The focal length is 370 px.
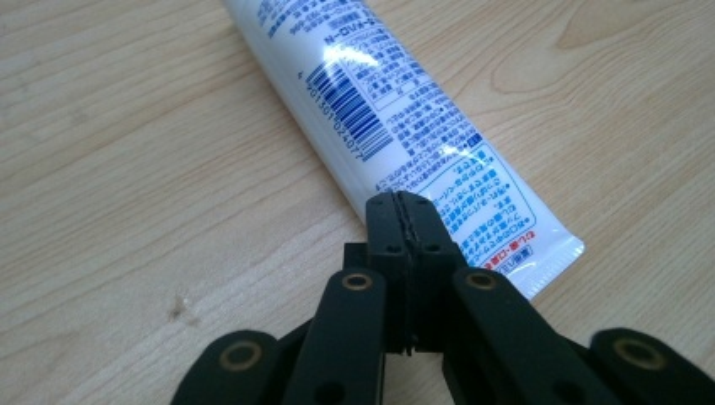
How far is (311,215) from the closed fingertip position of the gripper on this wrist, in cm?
2.8

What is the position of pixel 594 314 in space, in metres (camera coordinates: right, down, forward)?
(0.080, 0.038, 0.123)

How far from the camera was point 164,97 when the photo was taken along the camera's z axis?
0.14 m

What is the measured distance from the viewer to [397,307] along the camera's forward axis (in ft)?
0.26

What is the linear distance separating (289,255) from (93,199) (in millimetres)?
68

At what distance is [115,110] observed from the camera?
132 millimetres

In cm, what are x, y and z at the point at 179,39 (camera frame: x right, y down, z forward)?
(-7.2, -6.6, 14.6)

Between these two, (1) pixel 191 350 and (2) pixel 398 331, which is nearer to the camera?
(2) pixel 398 331

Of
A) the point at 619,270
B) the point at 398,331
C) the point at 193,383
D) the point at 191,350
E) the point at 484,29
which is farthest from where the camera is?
the point at 484,29

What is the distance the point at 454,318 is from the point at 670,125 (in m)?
0.15

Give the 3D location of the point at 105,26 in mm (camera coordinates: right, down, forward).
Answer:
(-101, -71, 145)

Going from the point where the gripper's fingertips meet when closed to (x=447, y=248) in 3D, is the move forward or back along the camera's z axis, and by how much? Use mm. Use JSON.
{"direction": "back", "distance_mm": 37}

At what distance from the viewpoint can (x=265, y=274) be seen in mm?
117

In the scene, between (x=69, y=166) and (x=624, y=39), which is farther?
(x=624, y=39)

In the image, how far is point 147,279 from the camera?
113 millimetres

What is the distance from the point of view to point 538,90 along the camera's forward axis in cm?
15.4

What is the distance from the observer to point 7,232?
115 millimetres

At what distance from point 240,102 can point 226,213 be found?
45 mm

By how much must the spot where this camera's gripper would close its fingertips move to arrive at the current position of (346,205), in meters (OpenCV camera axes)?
(-0.013, -0.007, 0.015)

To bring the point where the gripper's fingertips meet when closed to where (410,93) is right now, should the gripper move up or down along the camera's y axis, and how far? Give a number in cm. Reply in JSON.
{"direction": "up", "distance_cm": 4.1}

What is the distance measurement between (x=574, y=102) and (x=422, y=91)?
0.08 metres

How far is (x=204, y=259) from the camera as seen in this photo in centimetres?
11.7

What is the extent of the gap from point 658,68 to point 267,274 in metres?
0.19

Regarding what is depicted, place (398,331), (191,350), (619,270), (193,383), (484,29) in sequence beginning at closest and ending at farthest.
(193,383), (398,331), (191,350), (619,270), (484,29)

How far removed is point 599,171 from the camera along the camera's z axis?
143mm

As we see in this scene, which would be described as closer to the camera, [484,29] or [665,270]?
[665,270]

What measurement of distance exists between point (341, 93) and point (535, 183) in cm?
8.1
